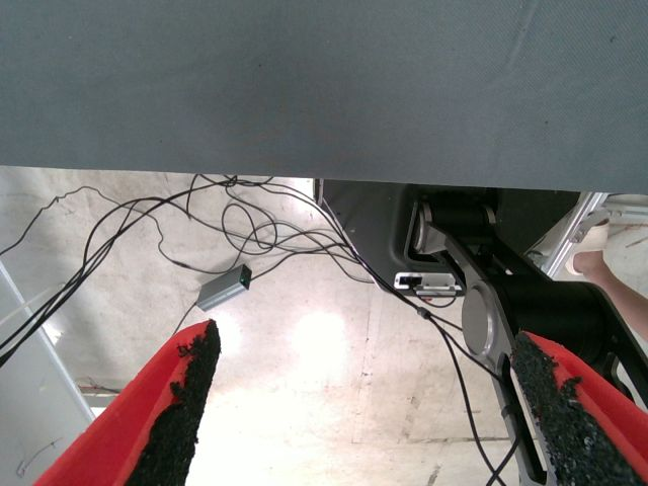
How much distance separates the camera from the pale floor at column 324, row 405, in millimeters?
2049mm

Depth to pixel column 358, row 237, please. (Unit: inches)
38in

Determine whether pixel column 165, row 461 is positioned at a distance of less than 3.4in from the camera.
Yes

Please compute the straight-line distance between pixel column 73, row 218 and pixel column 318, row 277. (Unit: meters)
0.86m

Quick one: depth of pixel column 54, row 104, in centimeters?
20cm

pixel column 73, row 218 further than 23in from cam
Yes

